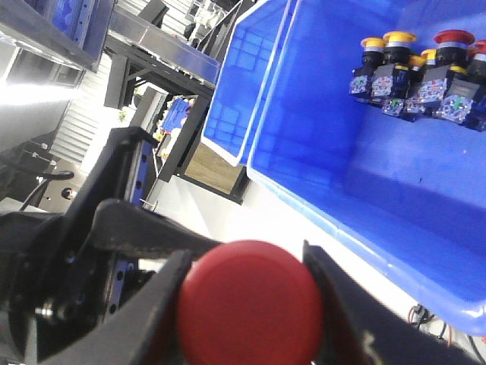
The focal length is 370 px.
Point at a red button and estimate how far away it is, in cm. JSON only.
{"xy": [250, 306], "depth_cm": 9.2}
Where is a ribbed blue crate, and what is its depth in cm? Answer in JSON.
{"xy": [393, 186], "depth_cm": 49.2}
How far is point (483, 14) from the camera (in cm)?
42.5
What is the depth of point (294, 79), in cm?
54.8
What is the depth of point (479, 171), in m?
0.38
